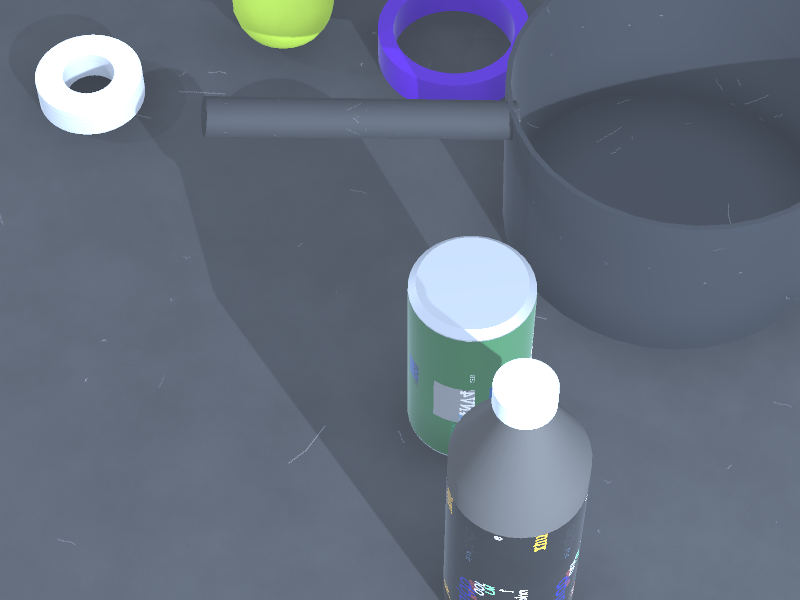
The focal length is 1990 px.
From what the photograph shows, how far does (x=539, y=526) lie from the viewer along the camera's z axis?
36.31 inches

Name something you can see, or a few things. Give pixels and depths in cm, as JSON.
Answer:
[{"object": "can", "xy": [463, 329], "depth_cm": 99.1}]

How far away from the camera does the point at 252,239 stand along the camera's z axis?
117.7 centimetres

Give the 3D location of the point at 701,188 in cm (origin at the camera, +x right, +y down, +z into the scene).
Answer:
(18.1, -6.7, 119.4)

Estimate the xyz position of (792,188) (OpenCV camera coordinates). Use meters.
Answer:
(0.236, -0.067, 1.194)

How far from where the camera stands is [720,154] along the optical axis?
1209 mm

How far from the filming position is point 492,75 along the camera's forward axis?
122.0 centimetres

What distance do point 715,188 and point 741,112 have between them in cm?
6.4

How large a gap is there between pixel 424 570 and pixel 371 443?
8.4cm

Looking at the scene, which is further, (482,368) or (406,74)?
(406,74)

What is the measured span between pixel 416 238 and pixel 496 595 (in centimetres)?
27.2

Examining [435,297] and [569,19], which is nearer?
[435,297]

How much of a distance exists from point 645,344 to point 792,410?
0.295 feet

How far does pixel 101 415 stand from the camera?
1.11 meters

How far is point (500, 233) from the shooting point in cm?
117.9

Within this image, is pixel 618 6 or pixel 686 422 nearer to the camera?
pixel 686 422

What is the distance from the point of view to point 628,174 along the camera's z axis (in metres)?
1.20

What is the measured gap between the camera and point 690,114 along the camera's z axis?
48.34 inches
